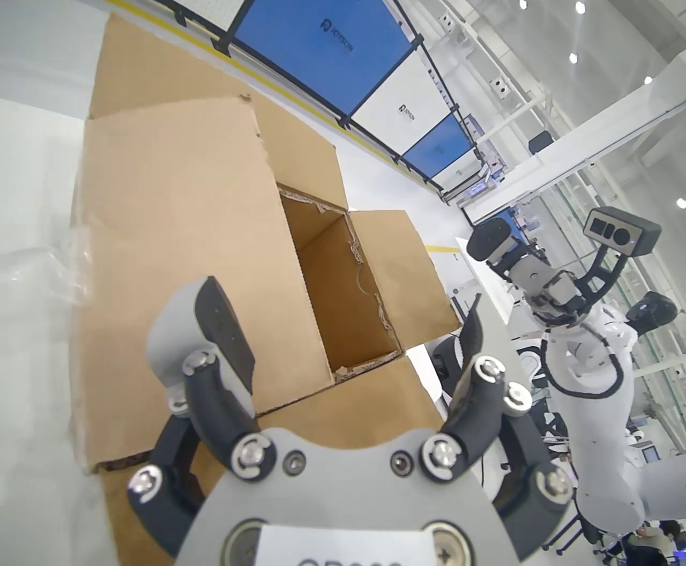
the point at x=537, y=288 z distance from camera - 1.0 feet
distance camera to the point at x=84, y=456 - 0.4 feet
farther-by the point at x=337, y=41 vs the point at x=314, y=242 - 5.4 feet
